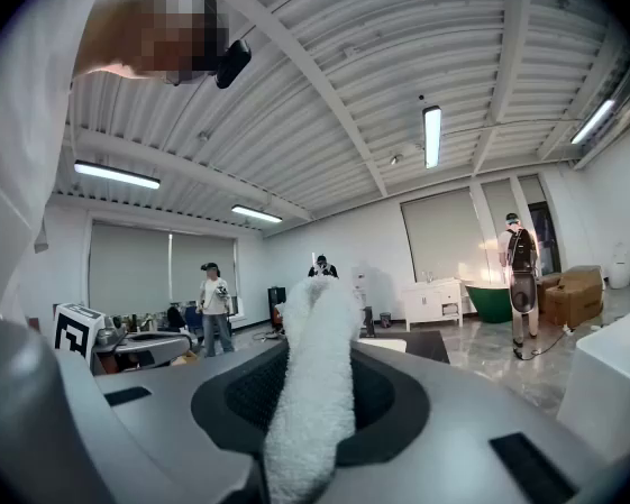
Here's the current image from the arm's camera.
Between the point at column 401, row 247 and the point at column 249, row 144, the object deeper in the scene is the point at column 401, row 247.
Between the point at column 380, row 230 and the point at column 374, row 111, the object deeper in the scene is the point at column 380, row 230.
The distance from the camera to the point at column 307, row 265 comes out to 4.47 m.
